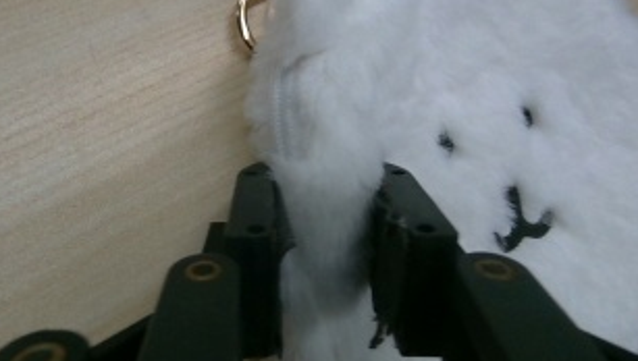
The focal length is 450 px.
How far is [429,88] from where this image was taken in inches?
4.85

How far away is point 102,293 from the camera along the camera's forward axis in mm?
96

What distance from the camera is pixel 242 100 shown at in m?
0.11

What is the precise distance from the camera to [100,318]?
9.6 centimetres

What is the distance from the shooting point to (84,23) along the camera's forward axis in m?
0.10

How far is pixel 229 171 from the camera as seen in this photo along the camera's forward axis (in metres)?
0.11

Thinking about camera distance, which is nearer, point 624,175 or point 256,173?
point 256,173

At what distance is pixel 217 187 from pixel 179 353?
0.06 m

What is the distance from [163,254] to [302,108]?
47mm

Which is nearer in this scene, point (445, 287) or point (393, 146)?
point (445, 287)

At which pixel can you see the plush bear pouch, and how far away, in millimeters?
(476, 154), 127 millimeters

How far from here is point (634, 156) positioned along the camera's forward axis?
0.16 metres

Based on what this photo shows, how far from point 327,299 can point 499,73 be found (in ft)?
0.30

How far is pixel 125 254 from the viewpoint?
99 mm

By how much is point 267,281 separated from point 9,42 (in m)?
0.08

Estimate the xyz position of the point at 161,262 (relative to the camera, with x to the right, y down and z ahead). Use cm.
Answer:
(-3.7, 1.9, 10.3)

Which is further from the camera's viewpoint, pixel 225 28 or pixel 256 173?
pixel 225 28

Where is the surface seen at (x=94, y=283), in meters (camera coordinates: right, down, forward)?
(-0.049, 0.023, 0.096)
